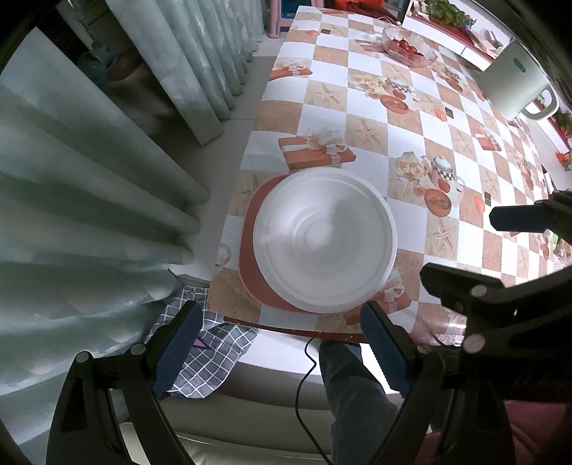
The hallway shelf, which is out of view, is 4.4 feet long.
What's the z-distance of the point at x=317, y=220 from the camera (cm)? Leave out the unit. 24.4
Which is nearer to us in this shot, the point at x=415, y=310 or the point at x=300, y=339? point at x=415, y=310
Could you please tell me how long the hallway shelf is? 4.4 feet
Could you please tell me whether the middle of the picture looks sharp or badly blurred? Fairly sharp
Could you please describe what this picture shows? A wide-angle view from above shows a white bowl on a table with a checked, patterned covering, with curtains to the left and black gripper parts at the edges.
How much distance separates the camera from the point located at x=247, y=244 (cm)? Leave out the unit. 24.0
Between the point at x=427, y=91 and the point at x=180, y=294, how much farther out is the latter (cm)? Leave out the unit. 42.5
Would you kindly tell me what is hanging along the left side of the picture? It is a pale grey-blue curtain hanging in folds.
